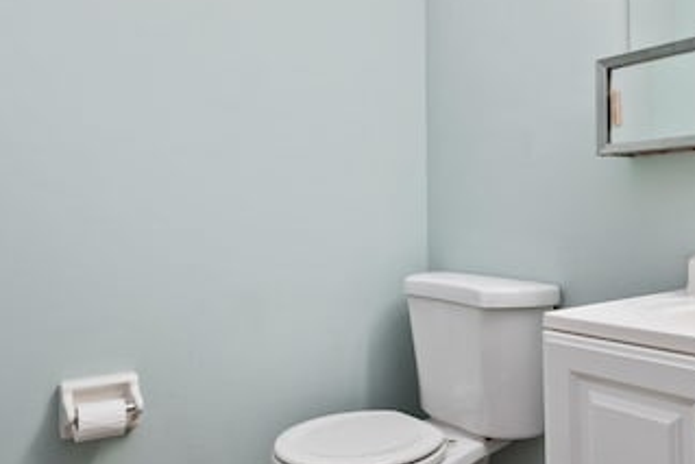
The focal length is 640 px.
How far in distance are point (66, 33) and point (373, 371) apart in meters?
1.19

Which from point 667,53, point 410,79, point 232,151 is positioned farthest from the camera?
point 410,79

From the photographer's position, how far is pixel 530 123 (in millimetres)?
1628

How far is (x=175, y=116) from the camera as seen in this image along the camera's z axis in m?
1.54

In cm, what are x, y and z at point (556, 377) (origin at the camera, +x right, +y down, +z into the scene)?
(36, 25, 109)

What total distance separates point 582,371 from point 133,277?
3.30 ft

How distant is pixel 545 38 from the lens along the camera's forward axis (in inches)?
62.2

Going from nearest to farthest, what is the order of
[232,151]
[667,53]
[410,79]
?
1. [667,53]
2. [232,151]
3. [410,79]

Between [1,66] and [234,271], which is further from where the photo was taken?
[234,271]

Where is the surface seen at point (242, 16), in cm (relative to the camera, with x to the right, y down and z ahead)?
(-27, -56, 163)

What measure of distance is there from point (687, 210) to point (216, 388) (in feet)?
3.81

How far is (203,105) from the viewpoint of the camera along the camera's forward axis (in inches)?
62.2

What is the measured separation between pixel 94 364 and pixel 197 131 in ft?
1.94

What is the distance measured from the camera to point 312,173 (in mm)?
1745

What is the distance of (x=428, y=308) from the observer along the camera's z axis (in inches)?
65.5

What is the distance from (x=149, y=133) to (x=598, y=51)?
1070 mm

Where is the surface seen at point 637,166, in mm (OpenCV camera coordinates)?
(640, -146, 1386)

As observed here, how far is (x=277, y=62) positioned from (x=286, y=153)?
0.24 metres

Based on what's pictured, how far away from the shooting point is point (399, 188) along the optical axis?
1912 mm

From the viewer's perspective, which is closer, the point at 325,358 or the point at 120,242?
the point at 120,242

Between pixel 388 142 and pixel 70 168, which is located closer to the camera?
pixel 70 168

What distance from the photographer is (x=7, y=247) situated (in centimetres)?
137

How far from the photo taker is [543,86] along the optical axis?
1.59 m
